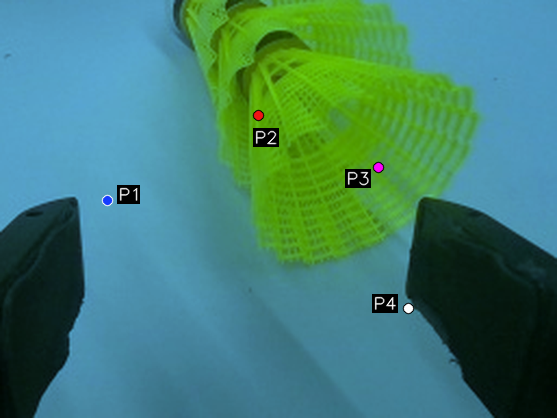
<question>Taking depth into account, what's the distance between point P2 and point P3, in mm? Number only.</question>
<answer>57</answer>
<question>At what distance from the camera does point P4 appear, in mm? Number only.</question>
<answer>146</answer>
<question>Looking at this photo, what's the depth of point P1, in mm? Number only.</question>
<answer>151</answer>
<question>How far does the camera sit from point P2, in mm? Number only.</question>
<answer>117</answer>
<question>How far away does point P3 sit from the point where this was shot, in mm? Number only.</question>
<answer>159</answer>
